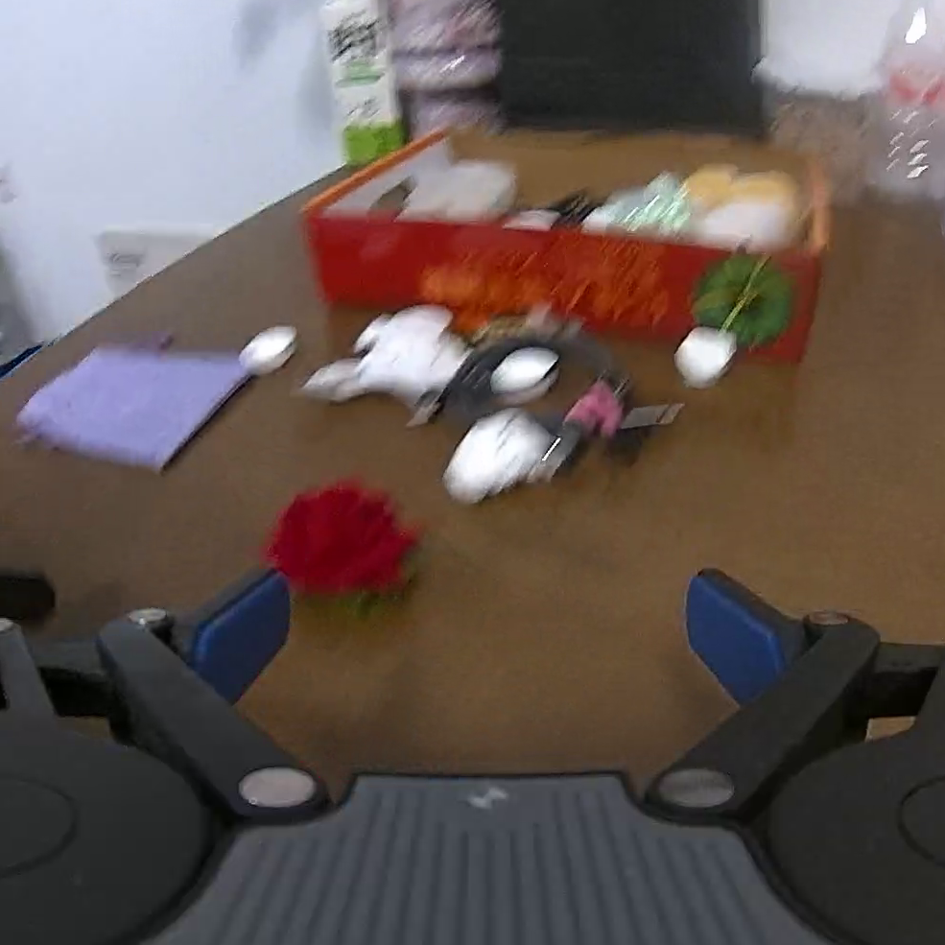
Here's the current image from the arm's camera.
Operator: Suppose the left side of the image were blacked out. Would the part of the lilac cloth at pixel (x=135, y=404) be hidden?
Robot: Yes.
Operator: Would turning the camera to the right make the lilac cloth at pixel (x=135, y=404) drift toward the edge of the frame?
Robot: Yes.
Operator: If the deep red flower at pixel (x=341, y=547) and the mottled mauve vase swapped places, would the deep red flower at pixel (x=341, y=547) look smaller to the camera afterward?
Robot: Yes.
